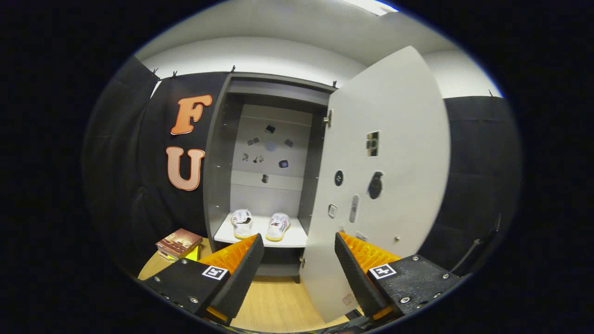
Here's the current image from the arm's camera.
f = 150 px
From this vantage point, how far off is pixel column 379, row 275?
The depth is 57 mm.
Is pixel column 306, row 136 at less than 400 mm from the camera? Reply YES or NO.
NO
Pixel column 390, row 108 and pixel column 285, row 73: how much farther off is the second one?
Around 772 mm deeper.
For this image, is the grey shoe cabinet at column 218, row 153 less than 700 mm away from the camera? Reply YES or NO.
YES
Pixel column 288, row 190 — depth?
The depth is 747 mm.
